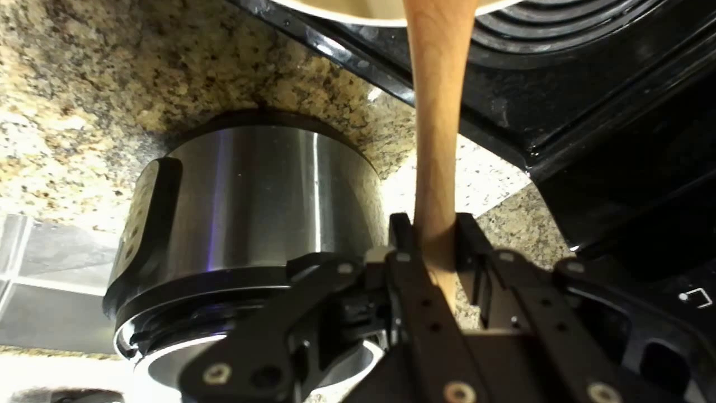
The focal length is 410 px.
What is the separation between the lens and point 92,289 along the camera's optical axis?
93.1cm

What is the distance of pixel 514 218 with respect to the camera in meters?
0.533

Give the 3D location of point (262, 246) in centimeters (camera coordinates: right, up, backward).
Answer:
(-6.8, -3.0, -28.4)

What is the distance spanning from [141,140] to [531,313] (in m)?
0.407

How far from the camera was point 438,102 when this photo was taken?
150 mm

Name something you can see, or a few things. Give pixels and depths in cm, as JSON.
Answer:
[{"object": "handle", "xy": [438, 123], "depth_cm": 15.2}]

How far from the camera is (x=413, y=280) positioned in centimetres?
11.0

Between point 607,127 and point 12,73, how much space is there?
0.495 metres

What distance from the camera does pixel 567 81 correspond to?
1.086ft

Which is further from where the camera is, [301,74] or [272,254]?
[301,74]

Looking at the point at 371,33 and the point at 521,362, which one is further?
the point at 371,33

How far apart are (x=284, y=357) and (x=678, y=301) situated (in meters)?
0.099

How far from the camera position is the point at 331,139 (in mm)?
369

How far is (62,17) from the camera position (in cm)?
29.9

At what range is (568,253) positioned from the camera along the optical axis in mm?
461

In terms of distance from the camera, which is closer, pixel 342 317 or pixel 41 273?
pixel 342 317

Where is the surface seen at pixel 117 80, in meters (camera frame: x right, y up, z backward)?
(-0.204, 0.103, -0.345)

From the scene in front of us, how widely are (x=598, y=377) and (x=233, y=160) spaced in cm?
29.9
